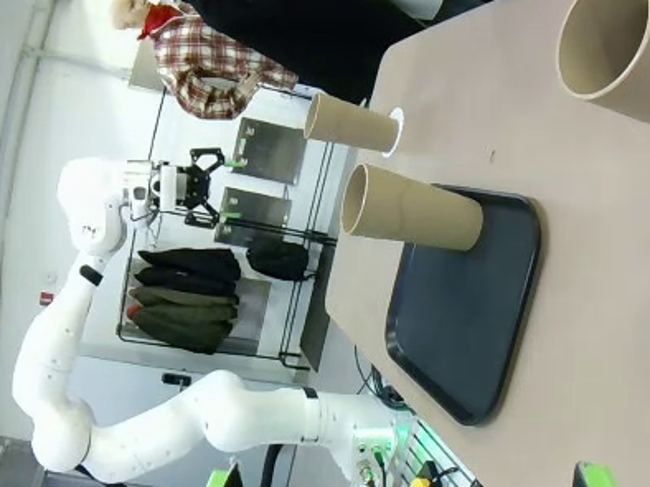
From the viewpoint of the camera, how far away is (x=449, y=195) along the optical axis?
0.70 meters

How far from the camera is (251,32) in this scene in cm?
194.2

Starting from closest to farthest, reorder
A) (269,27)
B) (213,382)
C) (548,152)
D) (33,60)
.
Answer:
(548,152)
(213,382)
(269,27)
(33,60)

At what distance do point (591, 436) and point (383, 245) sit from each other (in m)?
0.62

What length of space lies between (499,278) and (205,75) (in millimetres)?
2049

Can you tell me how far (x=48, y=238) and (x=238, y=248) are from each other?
1.49 m

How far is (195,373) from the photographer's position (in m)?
4.25

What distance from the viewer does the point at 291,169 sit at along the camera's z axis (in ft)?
14.95

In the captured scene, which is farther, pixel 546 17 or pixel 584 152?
pixel 546 17

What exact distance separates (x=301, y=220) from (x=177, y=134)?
1158mm

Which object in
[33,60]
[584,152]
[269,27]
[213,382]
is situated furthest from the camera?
[33,60]

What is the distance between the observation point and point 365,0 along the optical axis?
1.92 metres

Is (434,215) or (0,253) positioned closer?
(434,215)

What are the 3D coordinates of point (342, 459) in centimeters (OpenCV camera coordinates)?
(3.0, 42.9, 113.6)

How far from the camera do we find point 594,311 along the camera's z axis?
487 mm

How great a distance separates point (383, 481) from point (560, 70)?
916 millimetres

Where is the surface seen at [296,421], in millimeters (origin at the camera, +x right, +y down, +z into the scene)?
(-59, 336, 1098)

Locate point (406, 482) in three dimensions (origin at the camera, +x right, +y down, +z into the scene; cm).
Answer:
(15.1, 45.5, 106.6)

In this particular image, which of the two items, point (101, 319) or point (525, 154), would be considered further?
point (101, 319)

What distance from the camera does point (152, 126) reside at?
433.7 cm

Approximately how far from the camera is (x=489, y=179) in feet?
2.36

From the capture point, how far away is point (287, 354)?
4.69m

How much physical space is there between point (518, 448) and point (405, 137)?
0.62 meters
